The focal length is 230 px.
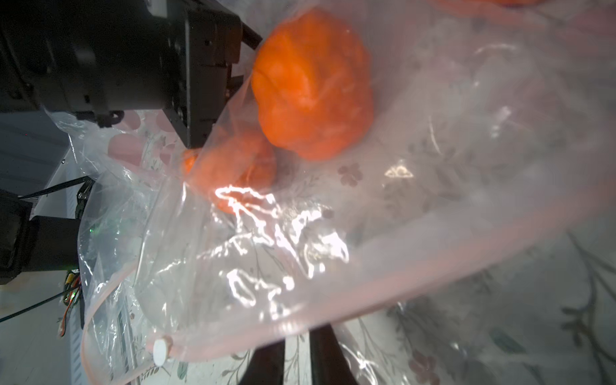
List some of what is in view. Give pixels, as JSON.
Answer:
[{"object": "pink zip strip", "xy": [388, 291]}, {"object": "white slider", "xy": [160, 349]}]

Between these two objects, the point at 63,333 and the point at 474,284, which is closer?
the point at 474,284

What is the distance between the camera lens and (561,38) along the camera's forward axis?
115 mm

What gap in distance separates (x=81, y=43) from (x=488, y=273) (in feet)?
0.681

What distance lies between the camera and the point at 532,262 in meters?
0.105

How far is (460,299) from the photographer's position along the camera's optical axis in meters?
0.114

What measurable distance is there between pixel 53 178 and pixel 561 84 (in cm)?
78.5

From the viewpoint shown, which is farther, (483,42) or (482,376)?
(483,42)

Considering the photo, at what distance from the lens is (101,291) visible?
25.7 cm

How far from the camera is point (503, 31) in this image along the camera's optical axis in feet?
0.415

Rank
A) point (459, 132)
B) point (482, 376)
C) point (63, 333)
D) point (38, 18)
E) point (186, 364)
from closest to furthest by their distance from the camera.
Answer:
point (38, 18), point (482, 376), point (459, 132), point (186, 364), point (63, 333)

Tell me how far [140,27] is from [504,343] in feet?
0.705

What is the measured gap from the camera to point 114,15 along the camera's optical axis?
0.314 ft

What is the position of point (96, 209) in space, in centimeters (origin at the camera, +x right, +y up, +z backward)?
(-29.5, -2.2, -30.1)

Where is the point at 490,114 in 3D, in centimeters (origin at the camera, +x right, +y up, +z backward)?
(9.6, 3.8, -12.2)

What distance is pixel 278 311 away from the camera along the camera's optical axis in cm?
15.0

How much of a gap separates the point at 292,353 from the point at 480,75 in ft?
0.628

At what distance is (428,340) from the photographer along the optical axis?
11.6 centimetres
